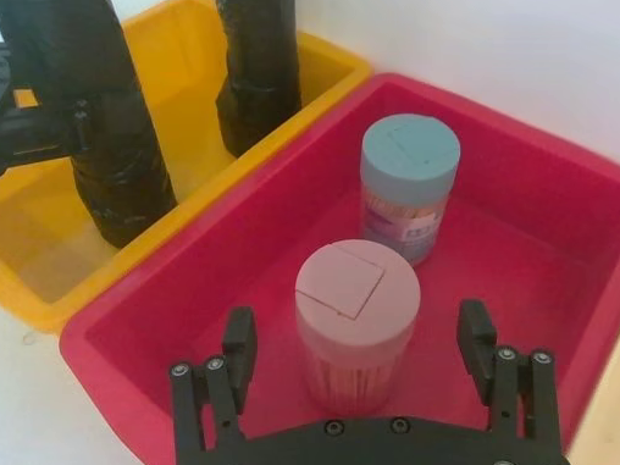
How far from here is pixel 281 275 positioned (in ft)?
0.938

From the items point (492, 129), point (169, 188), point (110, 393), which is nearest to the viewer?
point (110, 393)

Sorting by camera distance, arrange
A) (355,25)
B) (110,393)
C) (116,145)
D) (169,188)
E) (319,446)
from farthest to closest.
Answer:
(355,25)
(169,188)
(116,145)
(110,393)
(319,446)

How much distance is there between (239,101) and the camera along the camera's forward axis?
0.305 meters

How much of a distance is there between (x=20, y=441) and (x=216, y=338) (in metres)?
0.104

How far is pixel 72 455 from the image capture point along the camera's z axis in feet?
0.775

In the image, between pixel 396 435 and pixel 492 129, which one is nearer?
pixel 396 435

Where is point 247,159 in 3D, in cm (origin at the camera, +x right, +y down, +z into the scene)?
(-3.3, -3.9, 25.4)

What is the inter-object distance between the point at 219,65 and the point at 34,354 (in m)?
0.250

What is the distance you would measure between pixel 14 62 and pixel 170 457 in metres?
0.178

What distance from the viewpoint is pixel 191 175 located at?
13.58 inches

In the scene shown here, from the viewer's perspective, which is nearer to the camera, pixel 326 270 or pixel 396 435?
pixel 396 435

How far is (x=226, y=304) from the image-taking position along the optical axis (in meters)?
0.270

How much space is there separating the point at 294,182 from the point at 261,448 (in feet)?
0.566

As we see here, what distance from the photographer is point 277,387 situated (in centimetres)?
24.7

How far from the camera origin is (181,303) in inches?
9.31

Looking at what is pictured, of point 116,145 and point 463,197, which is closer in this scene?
point 116,145

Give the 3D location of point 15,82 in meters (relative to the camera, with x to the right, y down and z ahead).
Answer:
(-0.130, -0.066, 0.217)

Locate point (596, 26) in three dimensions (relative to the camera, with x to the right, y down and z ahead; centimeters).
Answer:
(13.6, -9.9, 21.8)

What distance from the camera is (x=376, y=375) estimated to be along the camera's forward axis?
19.2cm

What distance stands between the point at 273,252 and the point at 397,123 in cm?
10.2

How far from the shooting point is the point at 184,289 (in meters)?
0.233

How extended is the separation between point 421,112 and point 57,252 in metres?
0.241
